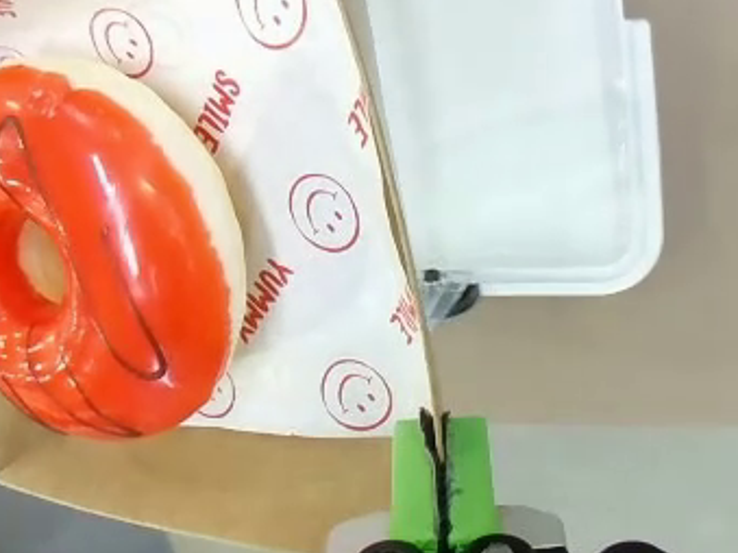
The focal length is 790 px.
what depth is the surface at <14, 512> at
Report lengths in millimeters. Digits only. 2109
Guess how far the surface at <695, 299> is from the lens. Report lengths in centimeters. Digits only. 51.9
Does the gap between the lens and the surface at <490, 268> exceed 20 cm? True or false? true
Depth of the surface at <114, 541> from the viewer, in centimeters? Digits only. 203.9
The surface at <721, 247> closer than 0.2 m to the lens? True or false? false
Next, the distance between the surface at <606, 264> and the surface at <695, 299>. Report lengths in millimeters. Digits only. 75
